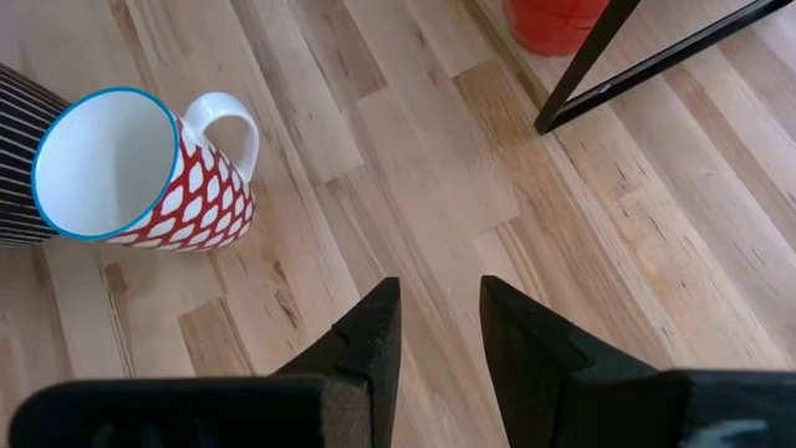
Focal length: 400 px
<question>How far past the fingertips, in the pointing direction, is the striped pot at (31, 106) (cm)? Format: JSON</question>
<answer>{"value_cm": 19.4}</answer>
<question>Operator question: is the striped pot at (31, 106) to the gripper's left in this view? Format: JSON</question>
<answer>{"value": true}</answer>
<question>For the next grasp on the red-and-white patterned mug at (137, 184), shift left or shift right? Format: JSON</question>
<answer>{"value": "left"}</answer>
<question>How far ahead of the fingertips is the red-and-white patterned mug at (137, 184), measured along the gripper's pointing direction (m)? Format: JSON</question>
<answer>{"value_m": 0.145}</answer>
